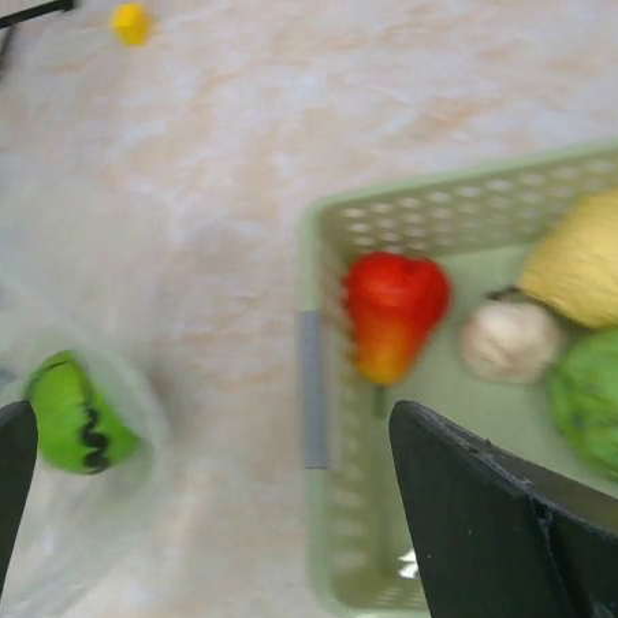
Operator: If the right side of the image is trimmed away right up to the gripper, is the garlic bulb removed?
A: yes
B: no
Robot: A: yes
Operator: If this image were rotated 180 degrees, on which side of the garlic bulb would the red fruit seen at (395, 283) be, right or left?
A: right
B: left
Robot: A: right
